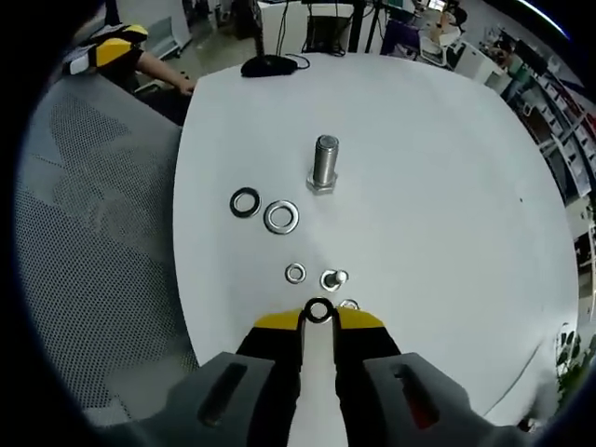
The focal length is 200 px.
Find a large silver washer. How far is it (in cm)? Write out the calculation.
Location: (281, 217)
Edge pixels: (264, 216), (299, 216)
Size in pixels = 299 - 264 = 35 px
Actual size ≈ 3.7 cm
Distance from the camera = focal length * actual size / size in pixels = 200 * 3.7 / 35 = 21.1 cm
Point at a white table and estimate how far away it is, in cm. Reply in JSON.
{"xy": [447, 168], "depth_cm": 23.8}
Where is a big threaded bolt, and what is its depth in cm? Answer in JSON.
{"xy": [323, 164], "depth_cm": 17.3}
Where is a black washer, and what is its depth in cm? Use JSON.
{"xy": [245, 202], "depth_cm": 20.8}
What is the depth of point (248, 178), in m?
0.218
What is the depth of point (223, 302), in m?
0.171
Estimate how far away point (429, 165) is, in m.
0.237
